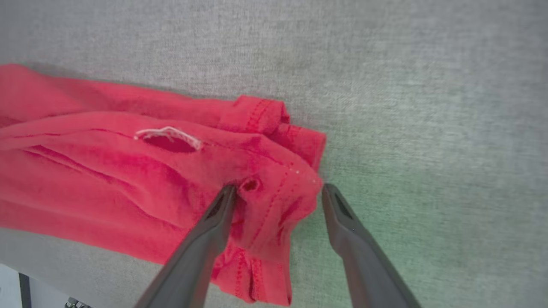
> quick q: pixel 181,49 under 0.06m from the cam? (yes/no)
no
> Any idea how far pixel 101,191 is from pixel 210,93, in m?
0.093
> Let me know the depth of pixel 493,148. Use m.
0.091
